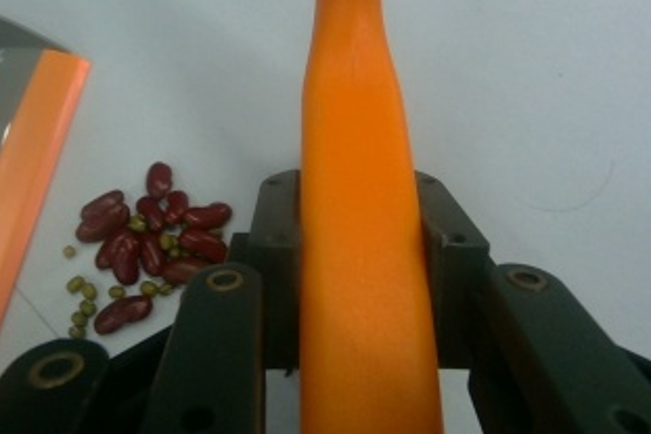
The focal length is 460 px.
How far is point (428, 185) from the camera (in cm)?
9.9
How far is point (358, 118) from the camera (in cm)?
10.0
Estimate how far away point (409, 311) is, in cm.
7.6
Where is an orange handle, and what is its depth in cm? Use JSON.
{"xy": [371, 388], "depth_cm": 6.9}
